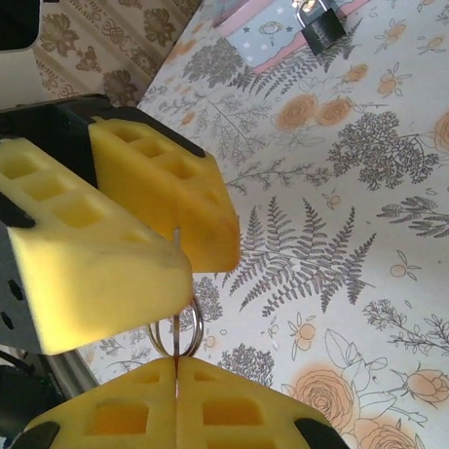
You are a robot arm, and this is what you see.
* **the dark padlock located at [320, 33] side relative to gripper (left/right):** right
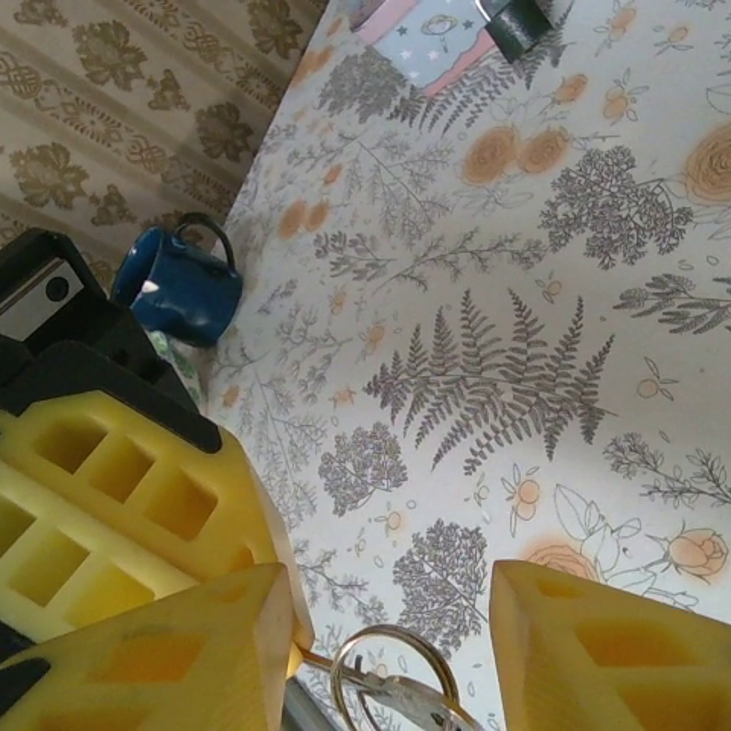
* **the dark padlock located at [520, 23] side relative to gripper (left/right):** right
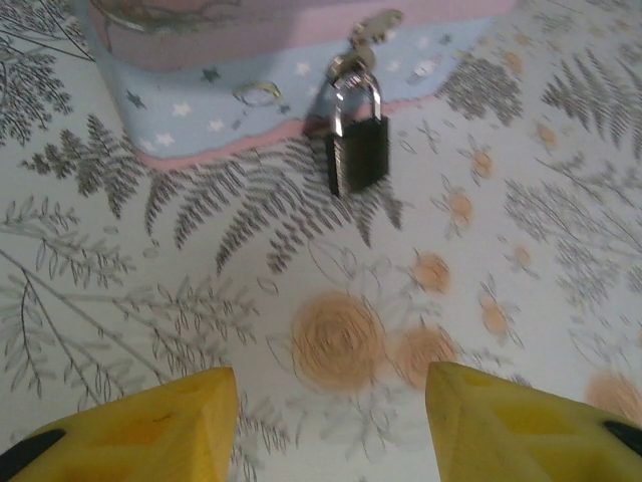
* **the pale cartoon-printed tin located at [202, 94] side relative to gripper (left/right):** left
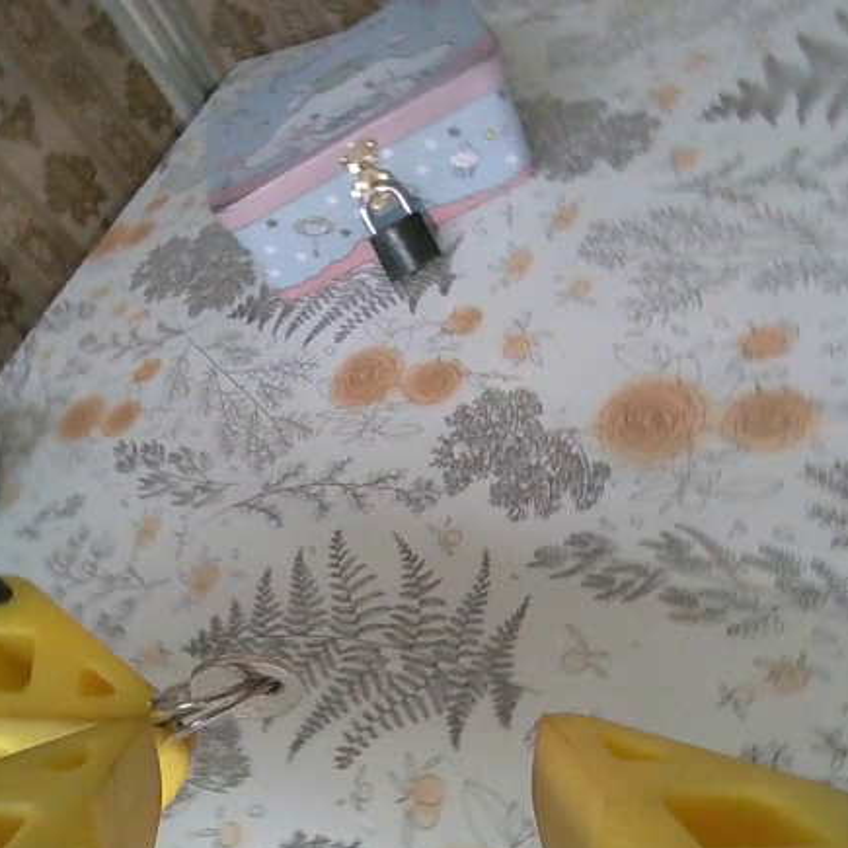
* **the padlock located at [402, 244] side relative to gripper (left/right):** right
